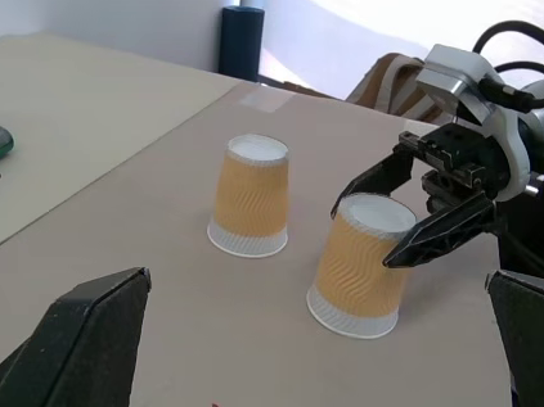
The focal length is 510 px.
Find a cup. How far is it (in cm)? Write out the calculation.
Pixel: (354, 297)
Opposite edges: (345, 335), (380, 196)
Size in pixels = √((380 − 345)² + (335 − 196)²) = 143 px
True size ≈ 10.0 cm
Depth = focal length × true size / size in pixels = 510 × 10.0 / 143 = 35.7 cm
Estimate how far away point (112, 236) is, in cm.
41.4
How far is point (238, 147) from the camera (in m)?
0.398
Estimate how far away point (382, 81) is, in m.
1.332
